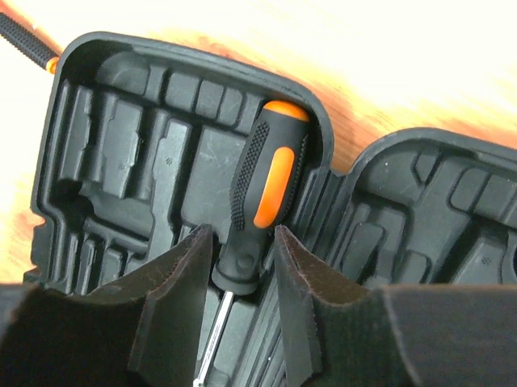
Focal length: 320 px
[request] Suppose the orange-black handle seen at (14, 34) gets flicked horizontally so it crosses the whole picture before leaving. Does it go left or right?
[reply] right
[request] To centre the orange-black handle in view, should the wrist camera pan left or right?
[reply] left
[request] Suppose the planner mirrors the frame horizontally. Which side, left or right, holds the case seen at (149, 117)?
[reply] right
